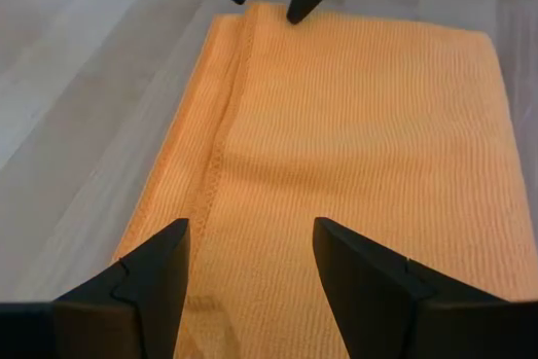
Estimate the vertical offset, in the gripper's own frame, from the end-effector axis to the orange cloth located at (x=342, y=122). It's 2.4 cm up in the gripper's frame.
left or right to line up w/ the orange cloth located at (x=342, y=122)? Confirmed: right.
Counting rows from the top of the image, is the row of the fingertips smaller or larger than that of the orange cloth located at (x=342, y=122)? The row number is larger for the fingertips.
